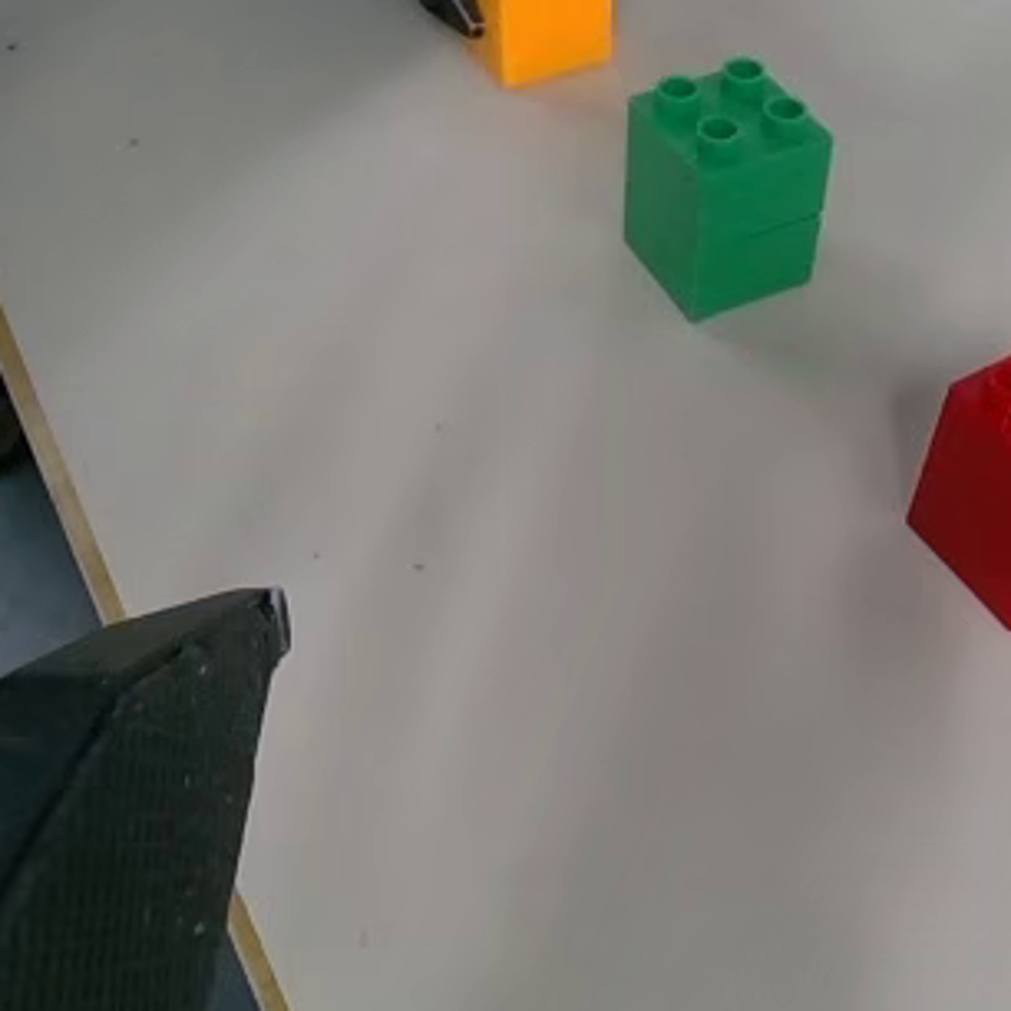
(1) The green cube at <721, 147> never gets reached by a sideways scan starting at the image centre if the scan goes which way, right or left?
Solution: left
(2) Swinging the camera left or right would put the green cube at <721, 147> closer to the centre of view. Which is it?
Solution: right
